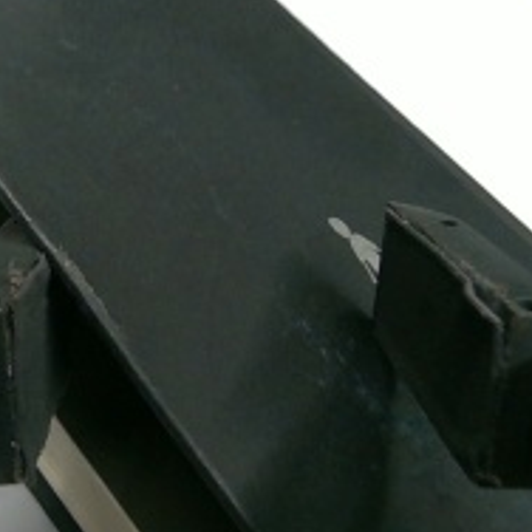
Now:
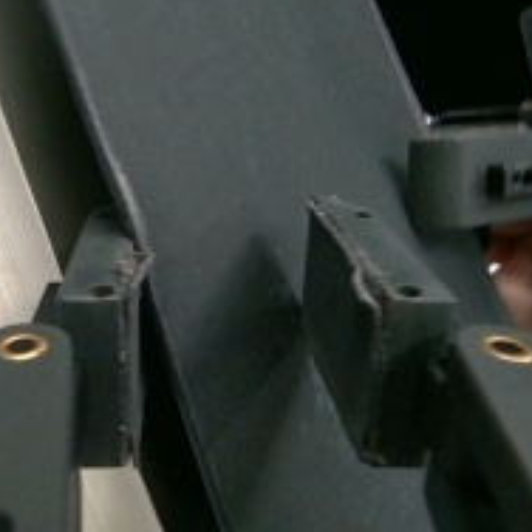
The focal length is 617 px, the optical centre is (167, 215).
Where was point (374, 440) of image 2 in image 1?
on the gripper
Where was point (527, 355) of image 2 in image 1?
on the gripper
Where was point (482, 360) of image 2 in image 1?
on the gripper
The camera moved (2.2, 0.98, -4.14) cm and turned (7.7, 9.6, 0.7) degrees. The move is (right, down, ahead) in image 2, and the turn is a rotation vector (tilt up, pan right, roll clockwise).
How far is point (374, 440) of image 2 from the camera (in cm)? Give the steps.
Match in image 1: it moves with the camera, so can't triangulate
Estimated depth ≈ 7.8 cm
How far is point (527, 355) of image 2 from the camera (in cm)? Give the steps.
Match in image 1: it moves with the camera, so can't triangulate
Estimated depth ≈ 6.7 cm
